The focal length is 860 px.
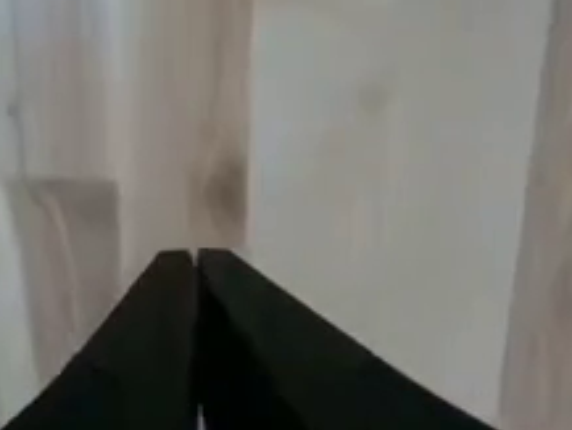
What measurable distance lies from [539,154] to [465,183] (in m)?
0.023

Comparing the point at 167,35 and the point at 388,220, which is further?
the point at 388,220

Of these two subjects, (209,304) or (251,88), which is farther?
(251,88)

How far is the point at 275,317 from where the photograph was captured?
0.087m

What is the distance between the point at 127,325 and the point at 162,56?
0.650 feet

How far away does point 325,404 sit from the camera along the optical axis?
6.9 cm

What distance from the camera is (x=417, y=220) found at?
11.53 inches

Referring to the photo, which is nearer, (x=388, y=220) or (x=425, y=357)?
(x=388, y=220)

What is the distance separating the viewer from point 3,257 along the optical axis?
295mm

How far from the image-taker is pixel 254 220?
0.292 meters

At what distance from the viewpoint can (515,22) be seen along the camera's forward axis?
10.55 inches

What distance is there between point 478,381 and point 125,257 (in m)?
0.129

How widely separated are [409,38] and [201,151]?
74 mm

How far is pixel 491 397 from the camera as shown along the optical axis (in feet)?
1.051

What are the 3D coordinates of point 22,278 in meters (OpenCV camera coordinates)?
(-0.095, 0.023, 0.299)

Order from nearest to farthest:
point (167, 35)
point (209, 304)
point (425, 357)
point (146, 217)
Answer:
point (209, 304) < point (167, 35) < point (146, 217) < point (425, 357)

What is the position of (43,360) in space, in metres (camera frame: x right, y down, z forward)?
(-0.090, 0.054, 0.312)

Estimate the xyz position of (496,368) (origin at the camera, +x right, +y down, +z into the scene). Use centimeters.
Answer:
(6.9, 5.1, 31.6)

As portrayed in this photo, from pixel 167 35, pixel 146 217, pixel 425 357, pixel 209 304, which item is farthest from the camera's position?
pixel 425 357

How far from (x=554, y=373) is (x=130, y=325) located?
26.1 cm

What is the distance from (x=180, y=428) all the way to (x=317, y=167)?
0.732ft

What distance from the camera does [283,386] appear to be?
0.072 meters

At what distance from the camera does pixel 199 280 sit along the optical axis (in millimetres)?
96
